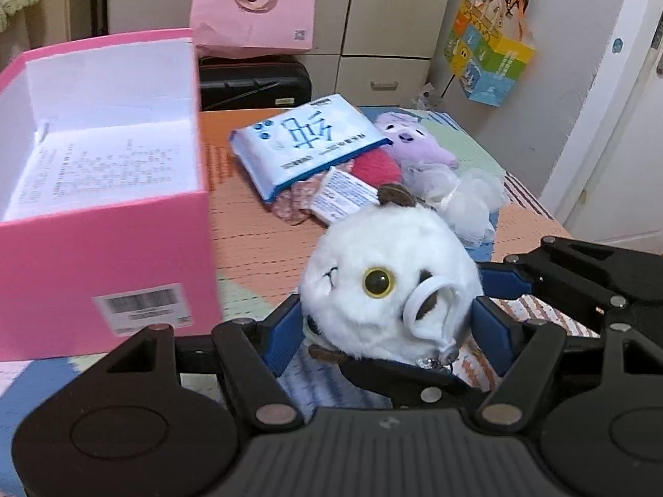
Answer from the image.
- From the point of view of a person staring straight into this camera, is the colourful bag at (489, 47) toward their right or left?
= left
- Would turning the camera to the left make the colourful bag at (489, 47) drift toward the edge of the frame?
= yes
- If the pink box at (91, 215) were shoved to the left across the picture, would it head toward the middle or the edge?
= the edge
